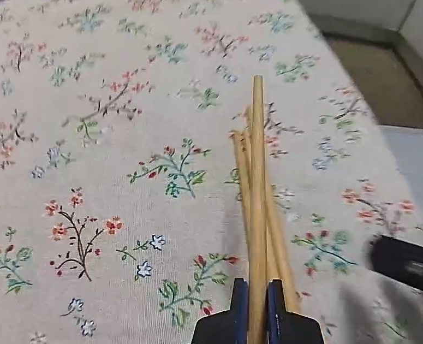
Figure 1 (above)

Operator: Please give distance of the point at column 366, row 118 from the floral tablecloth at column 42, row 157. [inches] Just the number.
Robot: 10.3
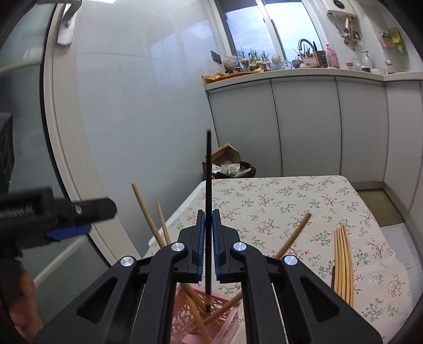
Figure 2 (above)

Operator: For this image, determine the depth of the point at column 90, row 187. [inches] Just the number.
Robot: 9.9
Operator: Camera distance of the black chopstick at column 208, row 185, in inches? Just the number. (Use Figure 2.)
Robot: 5.2
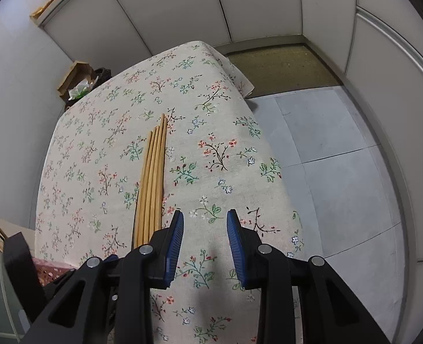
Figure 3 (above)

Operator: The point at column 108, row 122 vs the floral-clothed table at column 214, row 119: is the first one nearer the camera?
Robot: No.
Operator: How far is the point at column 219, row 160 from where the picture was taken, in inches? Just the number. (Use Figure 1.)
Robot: 9.1
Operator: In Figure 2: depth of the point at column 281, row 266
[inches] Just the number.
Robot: 2.6
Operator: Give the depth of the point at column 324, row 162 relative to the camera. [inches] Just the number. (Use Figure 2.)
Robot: 31.8
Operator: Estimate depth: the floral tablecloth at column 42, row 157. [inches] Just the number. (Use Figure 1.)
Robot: 8.7
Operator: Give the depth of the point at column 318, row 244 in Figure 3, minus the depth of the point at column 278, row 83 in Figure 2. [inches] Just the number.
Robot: -13.1
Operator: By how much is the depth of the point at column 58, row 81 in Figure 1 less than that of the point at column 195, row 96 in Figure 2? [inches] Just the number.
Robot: 22.1
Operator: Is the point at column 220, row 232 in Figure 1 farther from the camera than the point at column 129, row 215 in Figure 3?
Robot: No.
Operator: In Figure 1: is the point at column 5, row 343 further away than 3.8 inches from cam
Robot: Yes.
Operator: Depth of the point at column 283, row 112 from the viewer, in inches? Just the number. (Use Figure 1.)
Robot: 10.4
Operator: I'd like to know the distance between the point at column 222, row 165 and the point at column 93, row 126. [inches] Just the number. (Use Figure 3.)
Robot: 13.5
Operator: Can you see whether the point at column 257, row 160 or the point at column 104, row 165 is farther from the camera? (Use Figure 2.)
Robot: point at column 257, row 160
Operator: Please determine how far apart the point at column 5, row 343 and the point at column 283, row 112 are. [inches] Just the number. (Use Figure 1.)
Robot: 10.1
